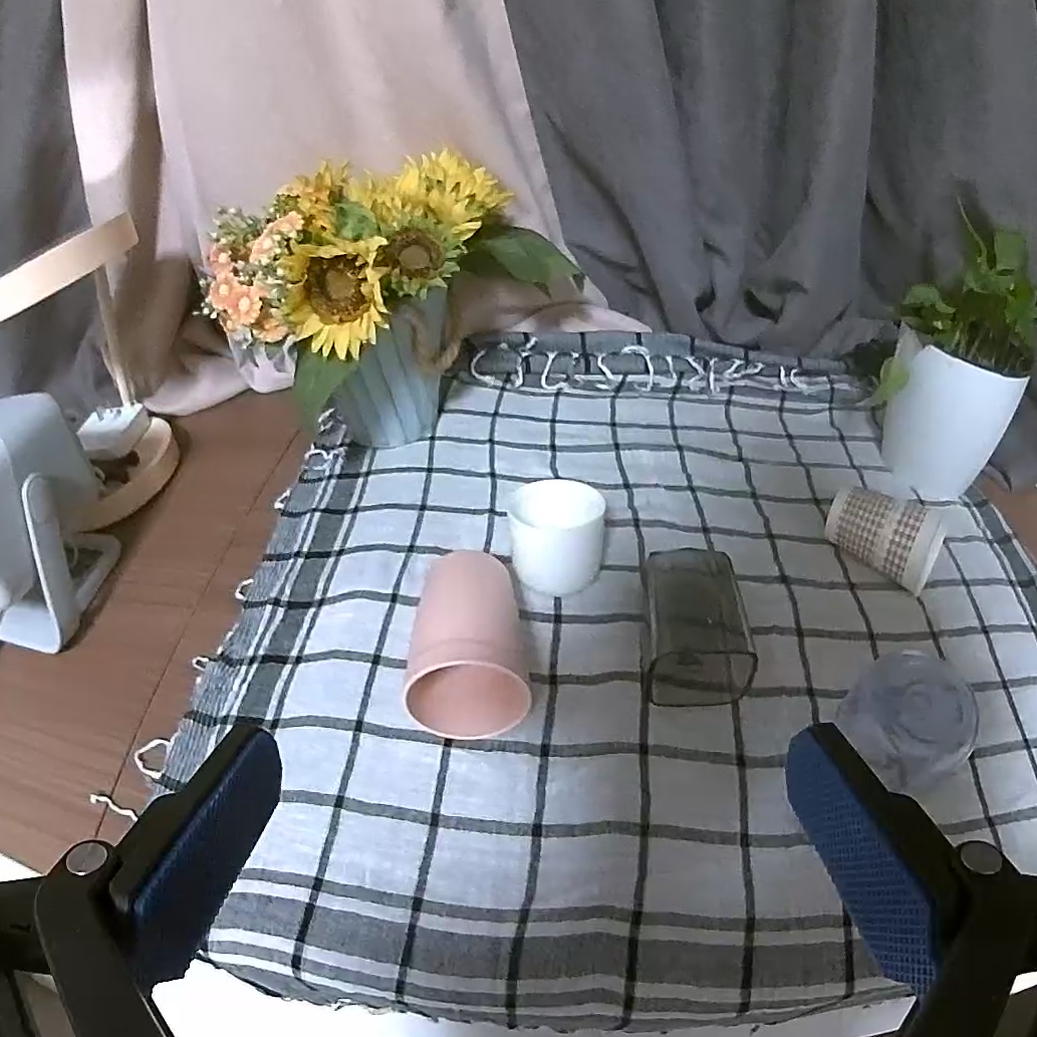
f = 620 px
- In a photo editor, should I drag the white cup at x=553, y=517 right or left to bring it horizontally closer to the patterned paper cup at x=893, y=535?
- right
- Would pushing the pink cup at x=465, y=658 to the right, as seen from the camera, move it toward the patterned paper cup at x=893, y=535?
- yes
